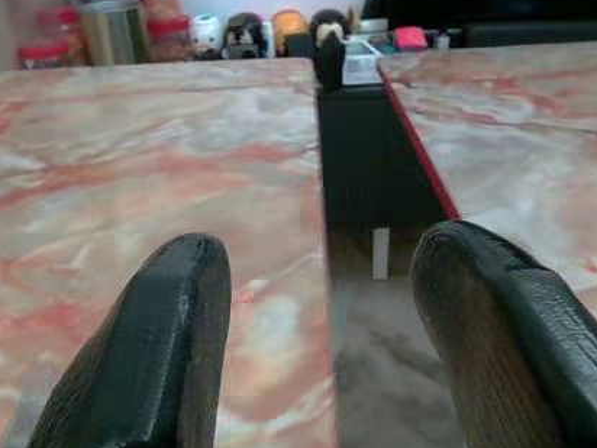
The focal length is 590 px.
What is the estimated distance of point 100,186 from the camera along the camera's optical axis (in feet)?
1.713

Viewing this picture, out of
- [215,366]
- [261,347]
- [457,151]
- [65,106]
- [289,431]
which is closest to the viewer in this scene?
[215,366]

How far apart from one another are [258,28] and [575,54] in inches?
32.75

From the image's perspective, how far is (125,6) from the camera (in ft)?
4.165

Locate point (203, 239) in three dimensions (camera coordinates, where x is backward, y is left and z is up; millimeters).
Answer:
(-96, 16, -3)

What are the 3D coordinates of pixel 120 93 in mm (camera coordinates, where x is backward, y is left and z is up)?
(-796, 245, 179)

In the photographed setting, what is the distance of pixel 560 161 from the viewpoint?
524 millimetres

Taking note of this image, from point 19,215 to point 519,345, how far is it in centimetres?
48.8

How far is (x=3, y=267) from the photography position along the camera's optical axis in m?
0.412

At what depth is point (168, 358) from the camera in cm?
6.4

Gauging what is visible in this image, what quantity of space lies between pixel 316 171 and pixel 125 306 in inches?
18.27

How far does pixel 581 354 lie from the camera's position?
6.4 cm

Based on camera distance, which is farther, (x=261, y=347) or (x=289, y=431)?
(x=261, y=347)

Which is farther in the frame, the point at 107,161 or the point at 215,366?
the point at 107,161

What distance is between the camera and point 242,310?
1.172ft

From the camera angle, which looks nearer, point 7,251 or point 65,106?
point 7,251

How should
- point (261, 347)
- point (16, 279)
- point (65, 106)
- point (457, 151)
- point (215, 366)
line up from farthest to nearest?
1. point (65, 106)
2. point (457, 151)
3. point (16, 279)
4. point (261, 347)
5. point (215, 366)

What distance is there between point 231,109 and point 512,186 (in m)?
0.347

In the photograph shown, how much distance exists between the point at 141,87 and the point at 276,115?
254mm

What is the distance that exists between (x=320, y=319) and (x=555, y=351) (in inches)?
11.29

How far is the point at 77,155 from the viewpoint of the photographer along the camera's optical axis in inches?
23.06

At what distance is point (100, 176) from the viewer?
54.1cm

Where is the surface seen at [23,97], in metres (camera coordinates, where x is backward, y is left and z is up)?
(-0.795, 0.381, 0.174)
